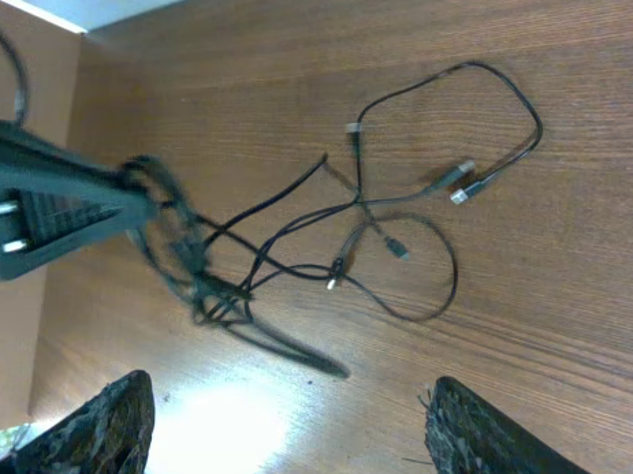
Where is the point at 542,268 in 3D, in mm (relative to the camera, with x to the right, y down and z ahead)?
(185, 26, 372)

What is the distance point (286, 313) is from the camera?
0.521 meters

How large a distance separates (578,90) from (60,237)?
391mm

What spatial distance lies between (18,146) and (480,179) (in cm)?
35.3

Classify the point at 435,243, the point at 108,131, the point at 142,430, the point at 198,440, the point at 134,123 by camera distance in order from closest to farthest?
the point at 142,430
the point at 435,243
the point at 198,440
the point at 134,123
the point at 108,131

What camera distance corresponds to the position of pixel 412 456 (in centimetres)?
42.1

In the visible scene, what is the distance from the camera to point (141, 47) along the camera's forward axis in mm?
757

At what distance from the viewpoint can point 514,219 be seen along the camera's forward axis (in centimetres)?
38.7

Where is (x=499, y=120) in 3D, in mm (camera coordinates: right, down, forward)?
(163, -104, 401)

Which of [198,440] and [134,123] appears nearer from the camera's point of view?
[198,440]

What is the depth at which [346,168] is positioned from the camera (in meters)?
0.491

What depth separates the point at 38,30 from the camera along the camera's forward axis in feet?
2.720

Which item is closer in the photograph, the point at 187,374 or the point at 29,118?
the point at 187,374

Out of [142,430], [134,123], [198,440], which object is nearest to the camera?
[142,430]

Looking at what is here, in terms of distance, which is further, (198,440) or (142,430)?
(198,440)

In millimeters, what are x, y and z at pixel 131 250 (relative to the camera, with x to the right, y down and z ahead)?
(-305, 22, 719)

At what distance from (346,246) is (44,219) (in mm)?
320

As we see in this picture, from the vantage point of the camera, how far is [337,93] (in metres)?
0.506

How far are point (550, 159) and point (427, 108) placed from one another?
12.4 centimetres

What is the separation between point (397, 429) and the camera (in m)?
0.432

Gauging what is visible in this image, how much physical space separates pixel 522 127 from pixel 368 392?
28.9 cm

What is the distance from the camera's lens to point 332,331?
483 millimetres

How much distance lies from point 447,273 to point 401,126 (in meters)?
0.156
